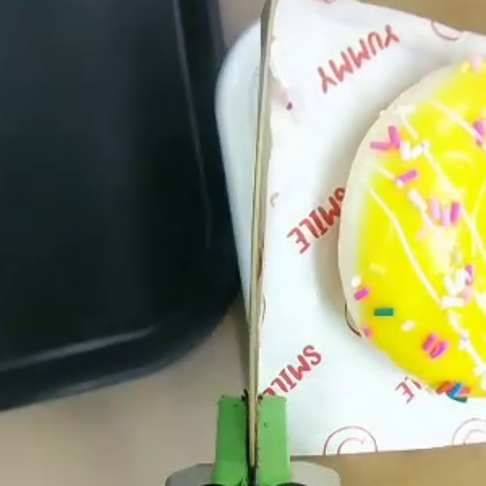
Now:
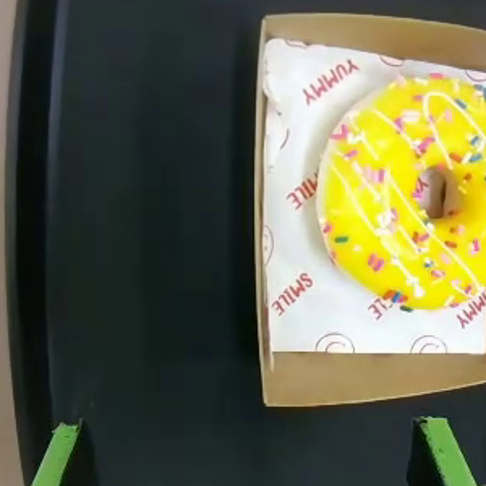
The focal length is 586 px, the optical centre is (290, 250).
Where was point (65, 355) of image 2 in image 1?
out of view
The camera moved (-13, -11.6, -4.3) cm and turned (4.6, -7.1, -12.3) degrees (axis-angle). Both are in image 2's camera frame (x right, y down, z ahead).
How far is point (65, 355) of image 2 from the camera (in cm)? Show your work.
Match in image 1: out of view, so can't triangulate
Estimated depth: about 22.8 cm
